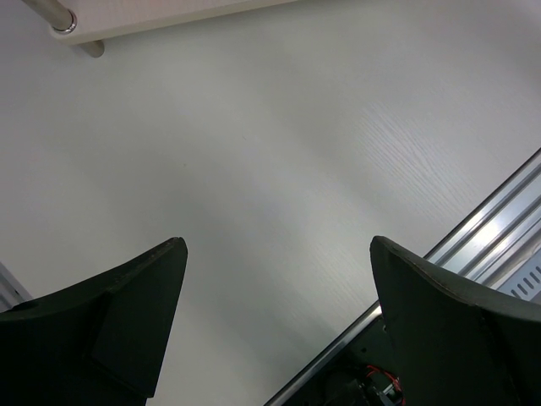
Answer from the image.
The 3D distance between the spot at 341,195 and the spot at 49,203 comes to 39 centimeters.
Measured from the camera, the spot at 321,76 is 43 centimeters away.
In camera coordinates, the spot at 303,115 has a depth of 43 centimeters.
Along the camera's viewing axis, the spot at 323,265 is 43 centimeters out.
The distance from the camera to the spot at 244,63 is 43 centimeters.
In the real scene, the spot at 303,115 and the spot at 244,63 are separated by 10 centimeters, point to point.
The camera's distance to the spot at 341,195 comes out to 43 centimeters.
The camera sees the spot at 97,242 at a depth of 43 centimeters.
